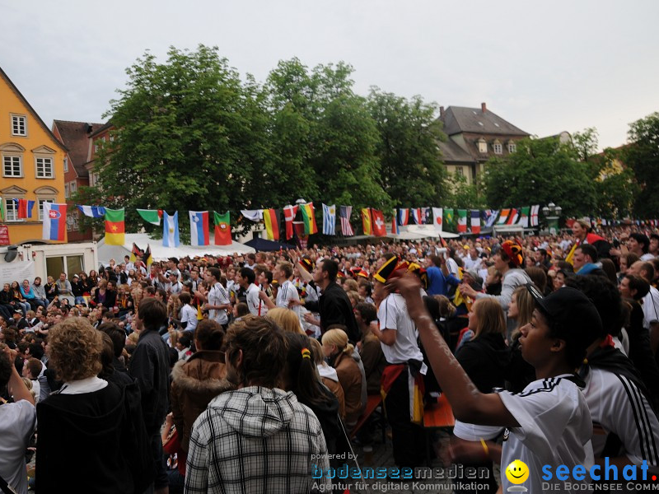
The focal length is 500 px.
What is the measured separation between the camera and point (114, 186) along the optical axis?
2845cm

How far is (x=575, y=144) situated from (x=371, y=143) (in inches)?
1105

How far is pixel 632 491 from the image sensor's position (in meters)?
2.10

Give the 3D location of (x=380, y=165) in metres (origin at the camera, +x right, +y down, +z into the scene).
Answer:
(3.63, -5.82, 35.71)

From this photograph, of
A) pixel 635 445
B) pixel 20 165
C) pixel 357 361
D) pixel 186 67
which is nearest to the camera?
pixel 635 445

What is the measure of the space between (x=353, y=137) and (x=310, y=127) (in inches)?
126

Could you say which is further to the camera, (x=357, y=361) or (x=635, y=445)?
(x=357, y=361)

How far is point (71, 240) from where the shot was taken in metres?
48.6

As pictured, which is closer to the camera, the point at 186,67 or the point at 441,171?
the point at 186,67

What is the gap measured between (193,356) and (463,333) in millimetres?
3421

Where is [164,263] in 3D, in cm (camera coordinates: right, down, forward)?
(-631, 61, 1897)

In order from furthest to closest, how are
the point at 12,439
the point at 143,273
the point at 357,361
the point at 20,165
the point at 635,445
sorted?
the point at 20,165, the point at 143,273, the point at 357,361, the point at 12,439, the point at 635,445

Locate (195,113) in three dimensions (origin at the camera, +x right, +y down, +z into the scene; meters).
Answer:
(-7.54, -7.54, 27.97)

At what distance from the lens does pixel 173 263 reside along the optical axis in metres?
16.6

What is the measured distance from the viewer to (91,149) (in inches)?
2032

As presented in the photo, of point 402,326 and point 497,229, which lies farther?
point 497,229

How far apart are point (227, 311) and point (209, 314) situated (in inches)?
13.9

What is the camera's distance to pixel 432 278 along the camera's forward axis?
30.7 feet

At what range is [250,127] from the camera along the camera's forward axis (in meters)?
29.8

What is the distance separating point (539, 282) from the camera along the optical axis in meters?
5.19

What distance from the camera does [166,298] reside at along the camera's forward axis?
12699mm

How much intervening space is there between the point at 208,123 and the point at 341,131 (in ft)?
33.0

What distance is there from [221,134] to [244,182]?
3504mm
